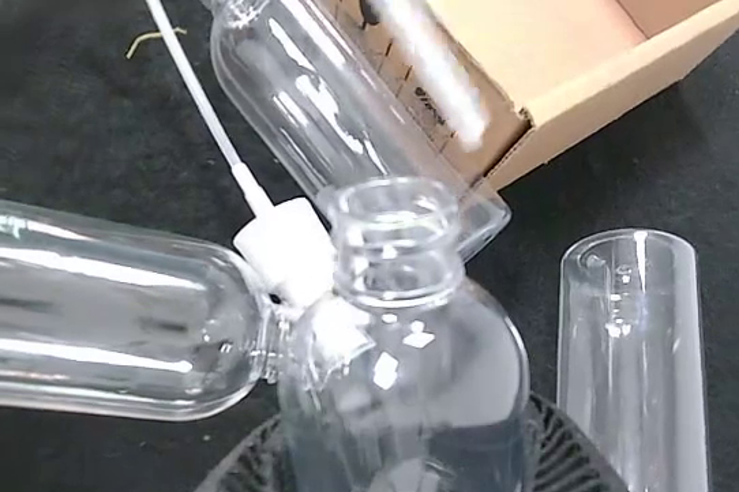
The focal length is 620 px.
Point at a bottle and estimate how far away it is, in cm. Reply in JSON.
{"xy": [302, 82], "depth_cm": 15.6}
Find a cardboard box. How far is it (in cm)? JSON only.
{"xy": [559, 67], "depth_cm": 23.2}
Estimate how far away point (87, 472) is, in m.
0.139
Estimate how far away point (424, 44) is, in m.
0.159
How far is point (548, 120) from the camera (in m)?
0.157
